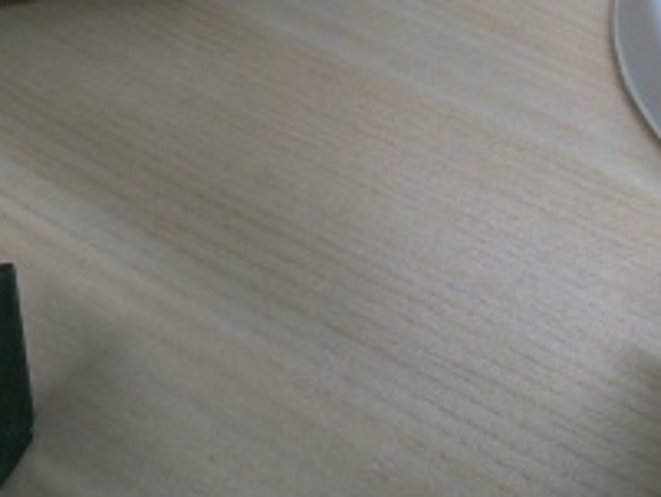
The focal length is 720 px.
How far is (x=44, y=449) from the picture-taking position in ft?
0.309

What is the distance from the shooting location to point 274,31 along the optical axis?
12.8 centimetres

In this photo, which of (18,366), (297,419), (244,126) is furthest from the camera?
(244,126)

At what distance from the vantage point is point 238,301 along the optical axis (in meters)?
0.104

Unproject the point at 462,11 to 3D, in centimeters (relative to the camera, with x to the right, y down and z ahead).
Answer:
(2.4, -4.3, 13.1)

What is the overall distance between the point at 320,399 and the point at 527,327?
3.2cm

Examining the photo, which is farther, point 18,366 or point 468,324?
point 468,324

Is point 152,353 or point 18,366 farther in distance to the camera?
point 152,353

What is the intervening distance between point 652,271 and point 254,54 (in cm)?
7.4

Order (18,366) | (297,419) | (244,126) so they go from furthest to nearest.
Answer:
1. (244,126)
2. (297,419)
3. (18,366)

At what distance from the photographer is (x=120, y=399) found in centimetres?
9.7

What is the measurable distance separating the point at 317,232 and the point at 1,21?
7.2 centimetres

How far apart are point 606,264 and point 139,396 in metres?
0.071

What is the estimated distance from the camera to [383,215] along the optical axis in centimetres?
11.2

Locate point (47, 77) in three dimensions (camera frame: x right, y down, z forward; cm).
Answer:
(-4.9, -3.0, 12.2)

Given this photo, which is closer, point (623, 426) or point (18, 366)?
point (18, 366)

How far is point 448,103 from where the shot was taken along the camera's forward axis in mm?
122

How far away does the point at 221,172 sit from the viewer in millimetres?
114

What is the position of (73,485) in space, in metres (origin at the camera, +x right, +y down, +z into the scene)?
(-0.034, 0.031, 0.092)

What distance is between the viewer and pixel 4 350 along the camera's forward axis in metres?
0.074

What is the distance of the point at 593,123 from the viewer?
121mm
